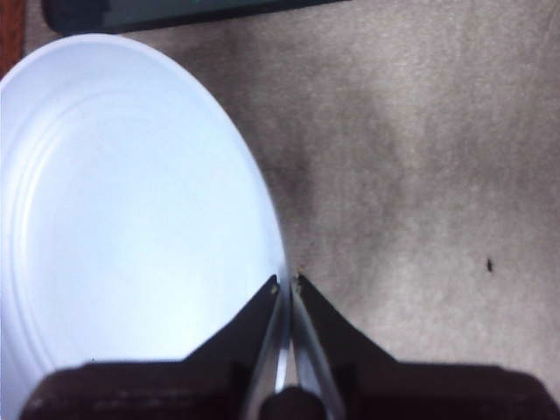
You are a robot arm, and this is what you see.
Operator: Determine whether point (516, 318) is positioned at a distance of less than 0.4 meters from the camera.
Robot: Yes.
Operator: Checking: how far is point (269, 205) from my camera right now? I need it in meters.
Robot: About 0.143 meters.
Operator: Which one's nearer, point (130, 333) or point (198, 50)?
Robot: Point (130, 333).
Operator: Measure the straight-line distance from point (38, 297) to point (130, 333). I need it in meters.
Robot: About 0.059 meters.
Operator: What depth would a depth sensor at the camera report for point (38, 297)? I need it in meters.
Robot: About 0.205 meters.
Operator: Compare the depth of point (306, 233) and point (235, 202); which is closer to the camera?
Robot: Point (235, 202).
